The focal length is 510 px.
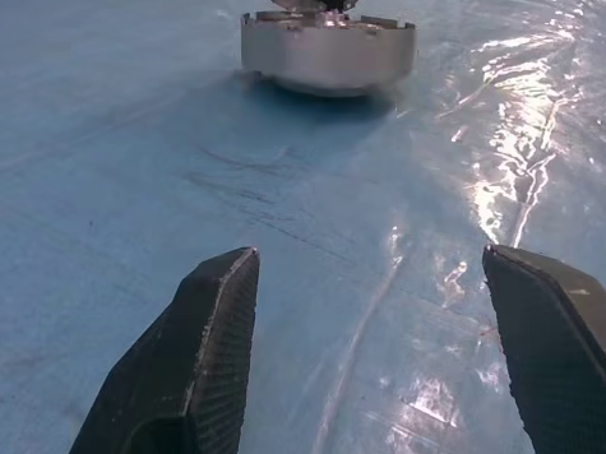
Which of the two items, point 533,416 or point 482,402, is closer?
point 533,416

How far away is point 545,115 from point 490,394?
0.20 meters

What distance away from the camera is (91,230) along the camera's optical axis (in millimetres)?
171

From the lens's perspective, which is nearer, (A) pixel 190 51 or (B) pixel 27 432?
(B) pixel 27 432

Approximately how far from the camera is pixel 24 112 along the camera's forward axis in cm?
23.0

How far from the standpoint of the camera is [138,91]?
0.845 ft

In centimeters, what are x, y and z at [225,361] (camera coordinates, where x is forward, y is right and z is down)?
(7.9, -1.2, 2.1)

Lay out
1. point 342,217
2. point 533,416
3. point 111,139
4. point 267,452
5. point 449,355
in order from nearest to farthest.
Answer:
point 533,416
point 267,452
point 449,355
point 342,217
point 111,139

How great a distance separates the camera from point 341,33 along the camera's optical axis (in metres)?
0.23

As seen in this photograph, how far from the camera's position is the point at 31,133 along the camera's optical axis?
0.22 m

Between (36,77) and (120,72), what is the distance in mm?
42

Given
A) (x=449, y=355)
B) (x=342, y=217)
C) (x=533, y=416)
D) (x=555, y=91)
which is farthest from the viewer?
(x=555, y=91)

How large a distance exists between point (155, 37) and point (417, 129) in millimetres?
185

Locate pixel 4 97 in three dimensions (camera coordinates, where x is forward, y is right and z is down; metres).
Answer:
(0.241, -0.144, -0.062)

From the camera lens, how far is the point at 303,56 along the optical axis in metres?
0.23

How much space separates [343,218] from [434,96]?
0.13 metres

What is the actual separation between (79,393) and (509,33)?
404mm

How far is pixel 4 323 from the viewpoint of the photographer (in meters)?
0.14

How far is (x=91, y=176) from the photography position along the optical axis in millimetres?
195

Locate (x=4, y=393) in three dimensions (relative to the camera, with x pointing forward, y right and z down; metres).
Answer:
(0.122, -0.072, 0.040)

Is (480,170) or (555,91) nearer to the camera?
(480,170)

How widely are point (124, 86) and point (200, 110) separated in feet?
0.16

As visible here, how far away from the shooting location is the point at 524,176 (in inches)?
8.68
